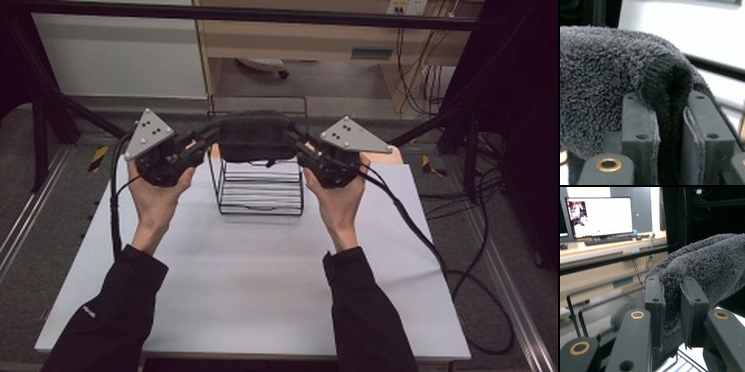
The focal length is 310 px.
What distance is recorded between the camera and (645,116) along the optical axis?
8.8cm

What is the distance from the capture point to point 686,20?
1.533m

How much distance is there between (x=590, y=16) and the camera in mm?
1496

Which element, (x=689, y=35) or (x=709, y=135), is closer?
(x=709, y=135)

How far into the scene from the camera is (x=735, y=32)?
4.582 feet

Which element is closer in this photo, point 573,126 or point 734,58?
point 573,126

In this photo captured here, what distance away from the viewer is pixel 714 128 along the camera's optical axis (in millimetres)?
84

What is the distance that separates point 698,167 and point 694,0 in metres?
1.494

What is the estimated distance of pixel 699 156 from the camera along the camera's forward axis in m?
0.078

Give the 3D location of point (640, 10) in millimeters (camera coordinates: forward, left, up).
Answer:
(1697, 64, 444)

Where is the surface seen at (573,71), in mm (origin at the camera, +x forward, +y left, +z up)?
(127, 32, 9)

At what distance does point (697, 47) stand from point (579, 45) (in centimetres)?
143.7

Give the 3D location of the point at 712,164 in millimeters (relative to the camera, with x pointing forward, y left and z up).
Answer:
(78, -15, -18)

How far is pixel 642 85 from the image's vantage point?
9.6 cm

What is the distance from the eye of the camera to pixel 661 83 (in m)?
0.097

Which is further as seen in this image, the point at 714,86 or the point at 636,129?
the point at 714,86

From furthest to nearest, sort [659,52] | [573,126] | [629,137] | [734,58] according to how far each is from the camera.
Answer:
1. [734,58]
2. [573,126]
3. [659,52]
4. [629,137]

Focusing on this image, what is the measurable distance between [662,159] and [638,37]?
0.154 feet

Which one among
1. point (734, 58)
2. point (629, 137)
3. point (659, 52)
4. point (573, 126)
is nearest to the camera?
point (629, 137)

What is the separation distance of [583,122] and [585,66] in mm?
23

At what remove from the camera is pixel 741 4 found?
52.91 inches

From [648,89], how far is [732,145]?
0.101 ft

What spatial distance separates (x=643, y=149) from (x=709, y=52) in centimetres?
145.4
